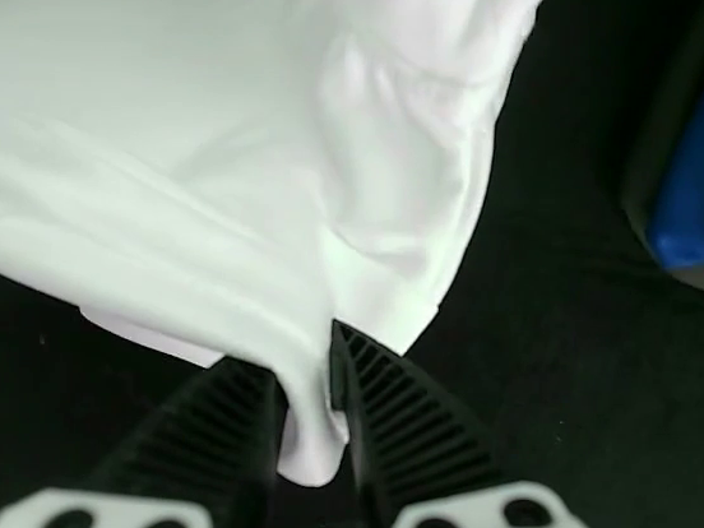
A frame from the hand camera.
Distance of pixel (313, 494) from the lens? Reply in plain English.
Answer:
In this image, the depth of pixel (313, 494) is roughly 26.3 cm.
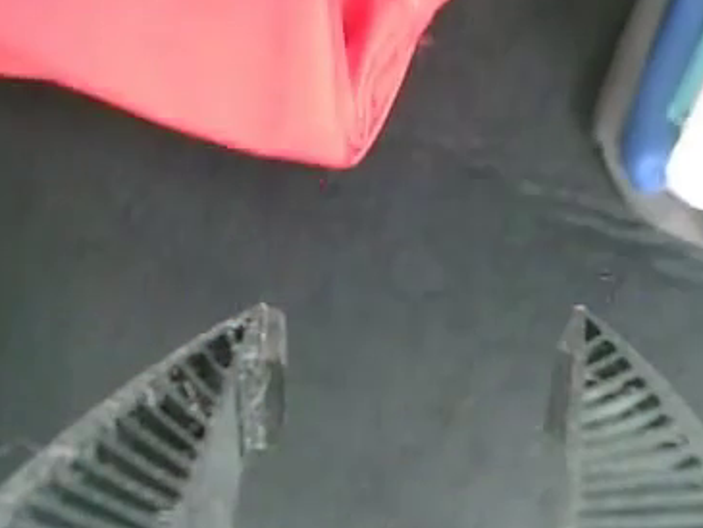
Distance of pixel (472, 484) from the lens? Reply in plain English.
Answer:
In this image, the depth of pixel (472, 484) is roughly 30.4 cm.
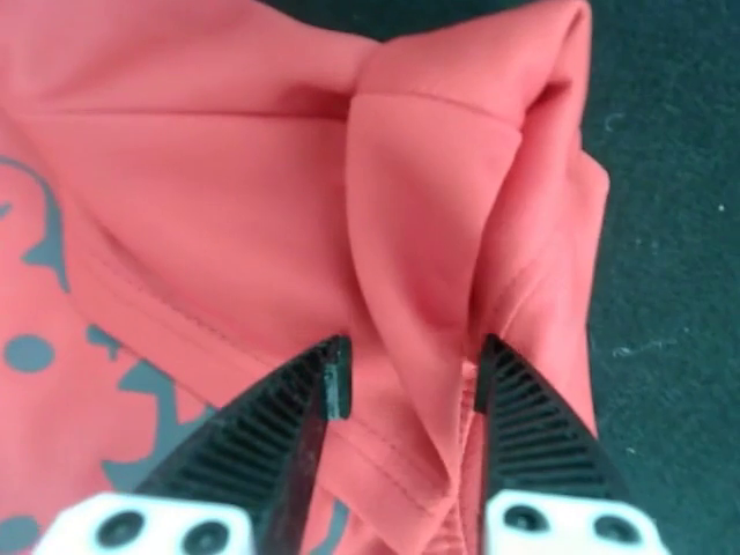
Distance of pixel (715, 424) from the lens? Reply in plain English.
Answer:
In this image, the depth of pixel (715, 424) is roughly 14.6 cm.
